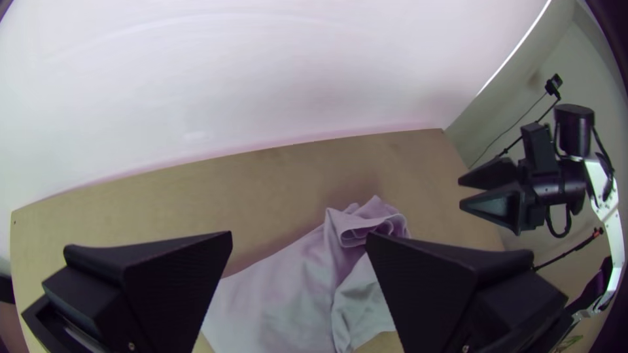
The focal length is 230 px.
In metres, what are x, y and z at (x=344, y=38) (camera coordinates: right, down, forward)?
(0.063, -0.199, 0.269)

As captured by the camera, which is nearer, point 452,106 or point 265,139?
point 265,139

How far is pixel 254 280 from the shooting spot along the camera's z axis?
0.275 meters

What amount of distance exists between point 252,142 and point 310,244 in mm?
200

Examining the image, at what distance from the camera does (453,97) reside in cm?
58.1

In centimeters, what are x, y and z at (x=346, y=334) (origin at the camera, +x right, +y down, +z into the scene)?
(6.8, 22.8, 27.0)

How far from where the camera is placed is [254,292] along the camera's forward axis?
26.8cm

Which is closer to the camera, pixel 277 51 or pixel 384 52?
pixel 277 51

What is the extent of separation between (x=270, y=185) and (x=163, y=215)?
0.579ft

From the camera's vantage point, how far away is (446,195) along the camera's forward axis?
48.8cm

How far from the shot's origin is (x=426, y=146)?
564 millimetres

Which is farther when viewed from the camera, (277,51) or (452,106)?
(452,106)

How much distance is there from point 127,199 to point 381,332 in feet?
1.483

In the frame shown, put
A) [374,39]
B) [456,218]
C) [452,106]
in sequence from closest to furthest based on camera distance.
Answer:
[374,39] → [456,218] → [452,106]

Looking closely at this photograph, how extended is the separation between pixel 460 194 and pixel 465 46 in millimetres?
396

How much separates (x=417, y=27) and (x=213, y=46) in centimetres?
32.4

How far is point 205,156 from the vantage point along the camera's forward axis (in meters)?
0.358

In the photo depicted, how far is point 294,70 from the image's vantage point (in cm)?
29.4

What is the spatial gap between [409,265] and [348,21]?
300mm

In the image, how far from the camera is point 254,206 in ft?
1.107

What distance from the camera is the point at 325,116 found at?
0.413m

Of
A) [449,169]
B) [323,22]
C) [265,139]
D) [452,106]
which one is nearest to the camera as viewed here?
[323,22]

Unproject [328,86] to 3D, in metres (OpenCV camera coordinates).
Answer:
(0.047, -0.153, 0.349)
